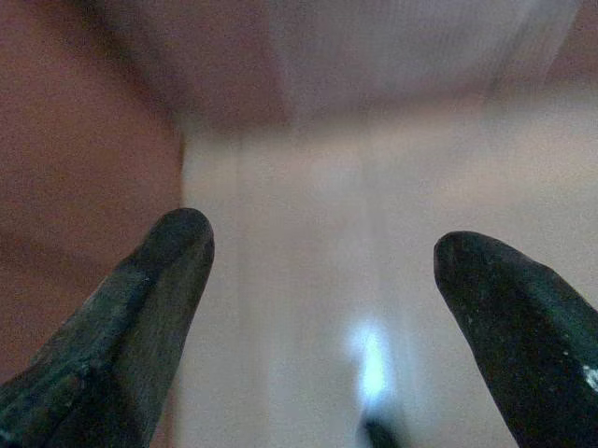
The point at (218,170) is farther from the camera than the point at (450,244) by 79 cm.
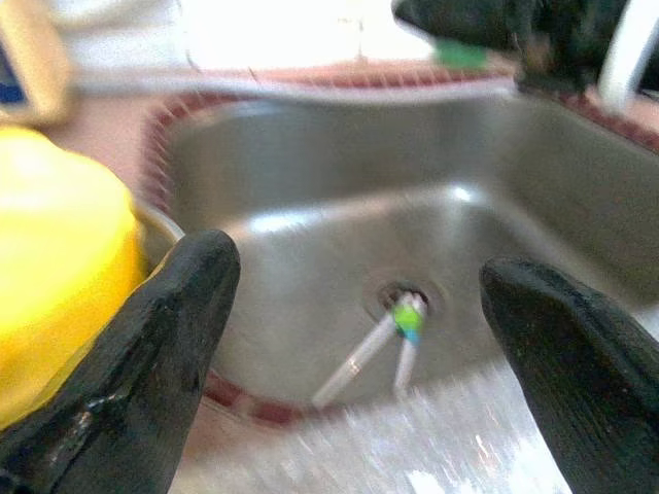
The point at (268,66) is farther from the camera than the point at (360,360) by 7 cm.
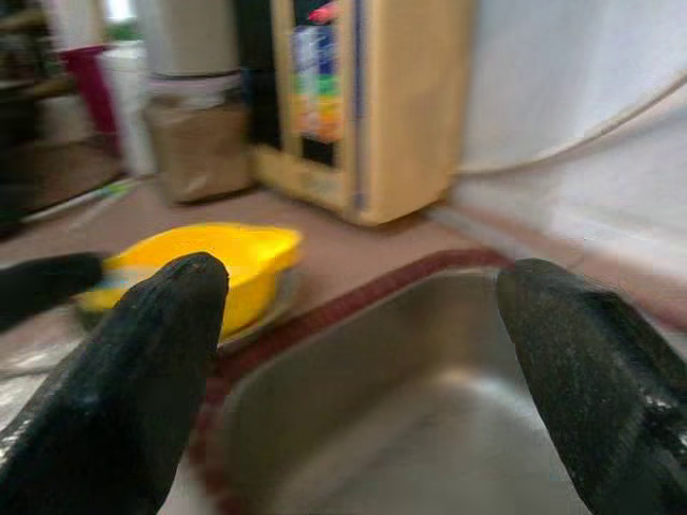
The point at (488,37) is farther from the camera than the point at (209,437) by 20 cm.
